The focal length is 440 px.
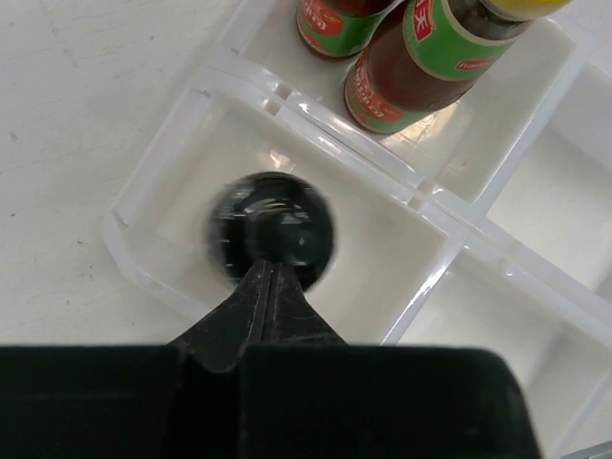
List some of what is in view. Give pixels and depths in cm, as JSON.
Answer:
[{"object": "black cap", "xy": [272, 225], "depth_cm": 16.9}]

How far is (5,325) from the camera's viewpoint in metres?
0.295

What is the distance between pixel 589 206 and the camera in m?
0.332

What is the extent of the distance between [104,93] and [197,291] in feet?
0.486

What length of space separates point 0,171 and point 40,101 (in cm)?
5.5

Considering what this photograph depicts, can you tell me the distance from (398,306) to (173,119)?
168 mm

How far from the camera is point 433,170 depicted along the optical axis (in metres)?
0.315

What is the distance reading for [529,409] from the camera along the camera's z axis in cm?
33.2

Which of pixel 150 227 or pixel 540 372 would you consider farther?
pixel 540 372

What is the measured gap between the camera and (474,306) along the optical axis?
1.084 ft

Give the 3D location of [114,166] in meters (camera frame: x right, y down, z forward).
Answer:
(-0.129, -0.043, 0.292)

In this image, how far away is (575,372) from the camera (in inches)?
12.47

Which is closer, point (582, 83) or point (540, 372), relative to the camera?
point (582, 83)

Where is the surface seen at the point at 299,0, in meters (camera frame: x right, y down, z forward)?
(-0.004, -0.134, 0.254)

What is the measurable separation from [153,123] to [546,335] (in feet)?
1.070

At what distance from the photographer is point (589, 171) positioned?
32.8 cm

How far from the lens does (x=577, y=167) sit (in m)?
0.327

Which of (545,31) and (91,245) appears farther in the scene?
(91,245)
